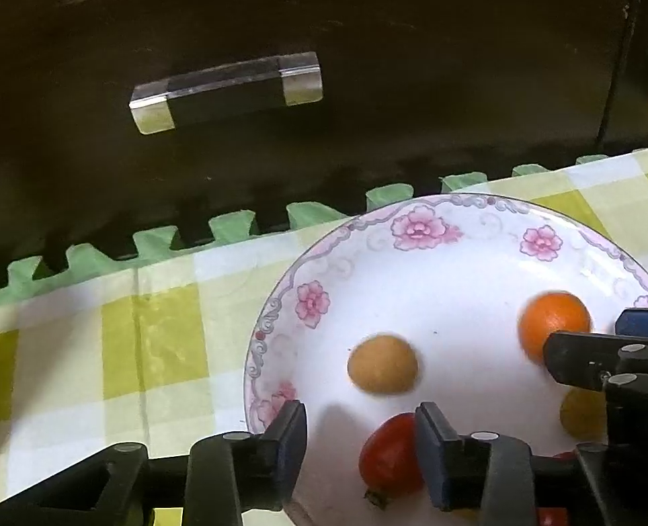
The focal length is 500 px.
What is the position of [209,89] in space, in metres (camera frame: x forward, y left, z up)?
(0.219, 0.054, 0.081)

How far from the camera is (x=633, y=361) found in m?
0.110

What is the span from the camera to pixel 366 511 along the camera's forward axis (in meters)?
0.162

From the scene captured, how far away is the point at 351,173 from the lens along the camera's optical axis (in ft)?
0.946

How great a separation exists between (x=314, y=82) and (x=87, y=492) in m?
0.197

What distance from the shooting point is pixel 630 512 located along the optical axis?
0.060 meters

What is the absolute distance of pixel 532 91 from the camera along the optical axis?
0.263m

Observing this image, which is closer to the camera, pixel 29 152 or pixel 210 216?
pixel 29 152

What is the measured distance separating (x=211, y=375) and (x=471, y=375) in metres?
0.117

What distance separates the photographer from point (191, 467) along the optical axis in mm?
89

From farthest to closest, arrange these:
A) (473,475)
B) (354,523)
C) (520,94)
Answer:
(520,94) → (354,523) → (473,475)

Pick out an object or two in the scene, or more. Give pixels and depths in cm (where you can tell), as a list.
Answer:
- brown round fruit (382, 365): 19.9 cm
- red fruit (392, 462): 16.3 cm
- metal handle (224, 93): 22.2 cm
- orange (554, 322)

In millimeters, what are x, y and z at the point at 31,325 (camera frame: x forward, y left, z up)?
(250, 167, -32)

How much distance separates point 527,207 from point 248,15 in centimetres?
16.1

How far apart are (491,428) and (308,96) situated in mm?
171

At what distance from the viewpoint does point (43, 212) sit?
26.6 centimetres

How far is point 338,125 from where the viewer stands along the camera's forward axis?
26.5 centimetres

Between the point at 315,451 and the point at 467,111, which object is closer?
the point at 315,451
